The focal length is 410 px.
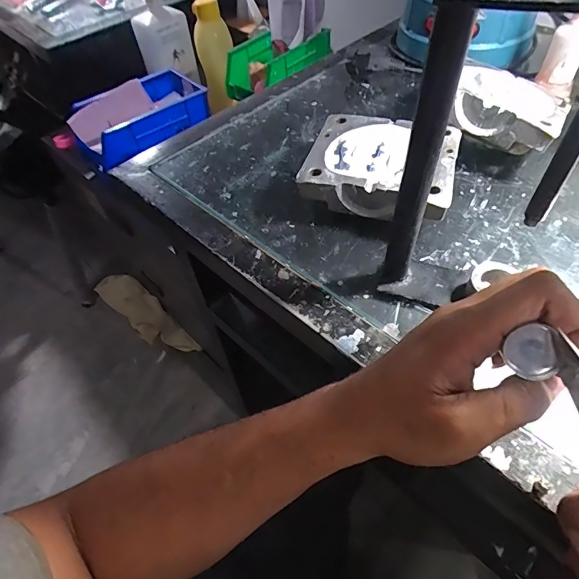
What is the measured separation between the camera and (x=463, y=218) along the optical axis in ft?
1.174

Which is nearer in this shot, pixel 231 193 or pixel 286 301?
pixel 286 301

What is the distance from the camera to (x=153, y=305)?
3.198ft

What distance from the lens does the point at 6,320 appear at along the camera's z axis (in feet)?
4.543

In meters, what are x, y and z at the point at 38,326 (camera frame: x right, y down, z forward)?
(-0.886, 0.130, 1.429)

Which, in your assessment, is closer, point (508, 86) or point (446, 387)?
point (446, 387)

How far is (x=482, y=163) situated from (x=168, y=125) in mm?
501

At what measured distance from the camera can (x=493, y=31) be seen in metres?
0.480

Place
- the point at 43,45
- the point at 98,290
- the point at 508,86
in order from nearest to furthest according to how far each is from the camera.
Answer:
1. the point at 508,86
2. the point at 43,45
3. the point at 98,290

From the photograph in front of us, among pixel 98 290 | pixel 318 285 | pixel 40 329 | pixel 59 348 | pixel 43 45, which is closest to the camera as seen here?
pixel 318 285

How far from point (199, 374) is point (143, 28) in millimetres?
796

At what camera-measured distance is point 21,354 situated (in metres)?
1.269

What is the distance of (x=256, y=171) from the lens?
1.372 ft

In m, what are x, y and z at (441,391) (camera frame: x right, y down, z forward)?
(0.072, 0.048, 0.191)

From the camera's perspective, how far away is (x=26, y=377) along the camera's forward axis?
1.203 metres

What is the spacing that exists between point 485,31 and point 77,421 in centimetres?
126.7

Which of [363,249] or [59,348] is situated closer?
[363,249]

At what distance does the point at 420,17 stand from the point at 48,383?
127.8 centimetres

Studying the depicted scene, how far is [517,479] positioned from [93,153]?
0.737m

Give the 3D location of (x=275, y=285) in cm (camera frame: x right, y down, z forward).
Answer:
(-1.1, -0.4, 32.6)

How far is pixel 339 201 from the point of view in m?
0.346

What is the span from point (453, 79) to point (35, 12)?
29.95 inches

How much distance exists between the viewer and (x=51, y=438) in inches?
45.23
